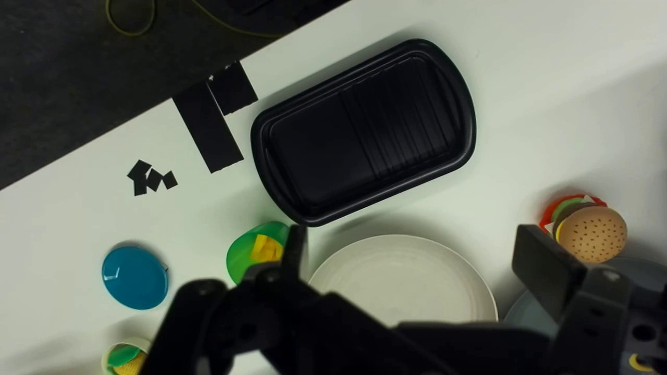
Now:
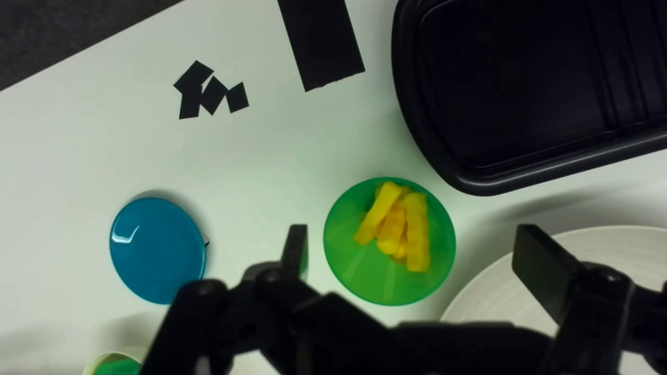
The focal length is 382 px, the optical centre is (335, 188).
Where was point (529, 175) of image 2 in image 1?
[335, 214]
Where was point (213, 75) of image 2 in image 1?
[152, 167]
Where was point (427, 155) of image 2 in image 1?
[281, 209]
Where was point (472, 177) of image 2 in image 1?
[307, 218]
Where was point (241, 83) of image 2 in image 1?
[170, 171]
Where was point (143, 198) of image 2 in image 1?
[120, 247]
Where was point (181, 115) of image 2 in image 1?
[135, 193]
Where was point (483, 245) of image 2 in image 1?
[327, 248]
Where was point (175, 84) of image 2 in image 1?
[128, 175]
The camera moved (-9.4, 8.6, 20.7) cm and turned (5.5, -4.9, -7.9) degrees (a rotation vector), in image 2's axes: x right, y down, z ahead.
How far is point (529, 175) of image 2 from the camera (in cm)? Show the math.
In image 1: (335, 214)
Lens distortion: small
With the camera's turn undone = (335, 214) rotated by (-5.5, 4.9, 7.9) degrees = (362, 253)
Disparity in x = 362 - 529 = -167 px
Pixels from centre = 362 - 335 = 27 px
Depth = (focal length * move right - pixels from centre * move ahead) / disparity = (382 * (-9.4) - 27 * 20.7) / (-167) = (-3590.8 - 558.9) / (-167) = -4149.7 / (-167) = 24.8 cm
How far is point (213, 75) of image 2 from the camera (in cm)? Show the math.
In image 1: (152, 167)
Lens distortion: small
With the camera's turn undone = (152, 167) rotated by (-5.5, 4.9, 7.9) degrees = (193, 182)
Disparity in y = 182 - 75 = 107 px
Pixels from centre = 182 - 188 = -6 px
Depth = (focal length * move down - pixels from centre * move ahead) / disparity = (382 * 8.6 - (-6) * 20.7) / 107 = (3285.2 - (-124.2)) / 107 = 3409.4 / 107 = 31.9 cm
